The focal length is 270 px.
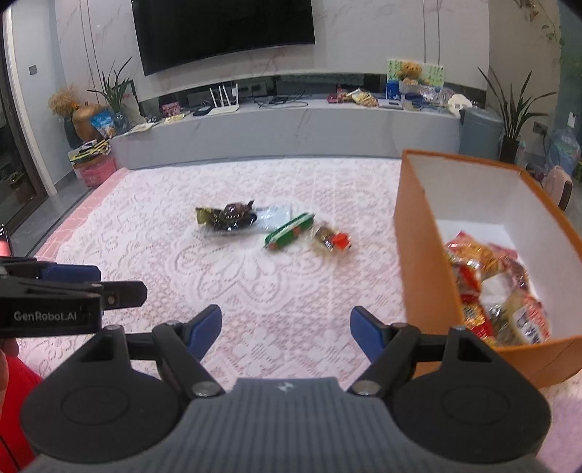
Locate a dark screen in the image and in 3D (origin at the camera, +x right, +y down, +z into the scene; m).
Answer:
[222, 29], at (-0.379, -1.271, 1.197)

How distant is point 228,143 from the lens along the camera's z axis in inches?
61.55

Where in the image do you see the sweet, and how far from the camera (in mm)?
(332,238), 331 mm

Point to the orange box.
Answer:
(418, 254)

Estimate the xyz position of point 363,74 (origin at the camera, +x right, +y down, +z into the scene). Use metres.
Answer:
(0.472, -1.056, 1.402)

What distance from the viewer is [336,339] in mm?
256

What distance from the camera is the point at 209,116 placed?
1460mm

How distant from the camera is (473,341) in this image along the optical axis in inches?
2.70

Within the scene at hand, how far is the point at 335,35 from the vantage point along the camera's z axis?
4.022ft

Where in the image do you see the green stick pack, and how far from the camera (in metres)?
[289,230], 0.365 metres

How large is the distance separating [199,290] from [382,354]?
28.4 cm

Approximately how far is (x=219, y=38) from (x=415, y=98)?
119.1cm

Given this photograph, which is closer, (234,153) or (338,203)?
(338,203)

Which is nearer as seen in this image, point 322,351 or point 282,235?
point 322,351

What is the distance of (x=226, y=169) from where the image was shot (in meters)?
0.581

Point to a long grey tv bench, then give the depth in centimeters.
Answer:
(291, 127), 144.3 centimeters

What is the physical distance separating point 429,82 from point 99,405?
1823 millimetres

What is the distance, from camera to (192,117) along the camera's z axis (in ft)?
4.957

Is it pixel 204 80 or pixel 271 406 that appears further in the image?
pixel 204 80

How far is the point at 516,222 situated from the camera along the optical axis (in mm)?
307

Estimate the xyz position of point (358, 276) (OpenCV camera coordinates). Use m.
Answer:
(0.084, 0.036, 0.314)

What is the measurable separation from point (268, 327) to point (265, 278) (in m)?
0.070
